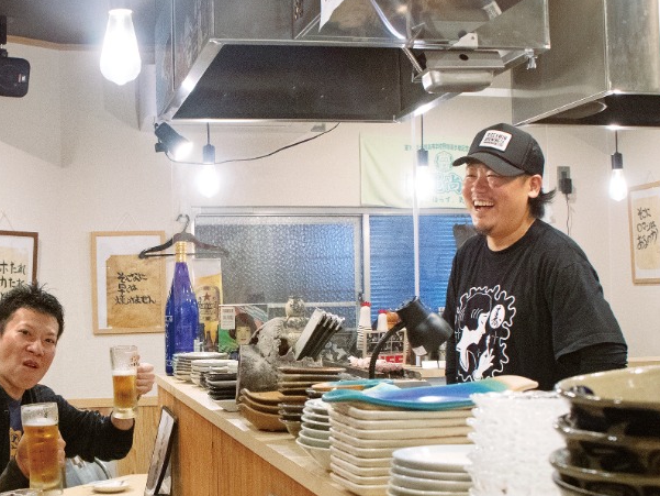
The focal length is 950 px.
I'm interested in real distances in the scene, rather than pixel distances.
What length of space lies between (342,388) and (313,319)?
2.02ft

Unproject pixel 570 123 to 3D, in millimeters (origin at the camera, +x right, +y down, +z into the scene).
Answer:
(893, -461, 3667)

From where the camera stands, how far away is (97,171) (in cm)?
667

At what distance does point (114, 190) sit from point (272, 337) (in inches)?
181

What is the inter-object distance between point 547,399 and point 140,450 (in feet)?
18.9

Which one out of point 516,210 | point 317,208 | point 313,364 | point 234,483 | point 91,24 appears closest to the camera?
point 313,364

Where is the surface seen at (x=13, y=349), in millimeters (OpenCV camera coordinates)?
(-1228, 392, 3580)

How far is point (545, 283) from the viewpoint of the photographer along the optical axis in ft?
9.54

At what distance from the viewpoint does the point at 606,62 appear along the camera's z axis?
3080 mm

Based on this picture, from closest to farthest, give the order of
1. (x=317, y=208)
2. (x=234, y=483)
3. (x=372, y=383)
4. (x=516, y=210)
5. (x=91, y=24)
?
(x=372, y=383) < (x=234, y=483) < (x=516, y=210) < (x=91, y=24) < (x=317, y=208)

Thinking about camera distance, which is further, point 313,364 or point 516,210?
point 516,210

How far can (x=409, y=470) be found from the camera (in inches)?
51.1

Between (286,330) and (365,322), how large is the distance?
5.26 meters

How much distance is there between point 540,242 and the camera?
298cm

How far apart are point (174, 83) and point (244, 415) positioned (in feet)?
4.57

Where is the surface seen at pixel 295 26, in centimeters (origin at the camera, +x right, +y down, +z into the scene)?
(-10, -60, 260)

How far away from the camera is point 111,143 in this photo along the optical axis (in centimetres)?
672

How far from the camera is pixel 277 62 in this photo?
3.25 meters

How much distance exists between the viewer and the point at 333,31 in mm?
2473

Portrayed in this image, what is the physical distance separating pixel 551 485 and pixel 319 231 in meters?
7.08

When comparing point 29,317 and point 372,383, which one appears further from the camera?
point 29,317

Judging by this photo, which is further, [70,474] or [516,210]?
[70,474]

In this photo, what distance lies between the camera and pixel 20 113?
6306mm
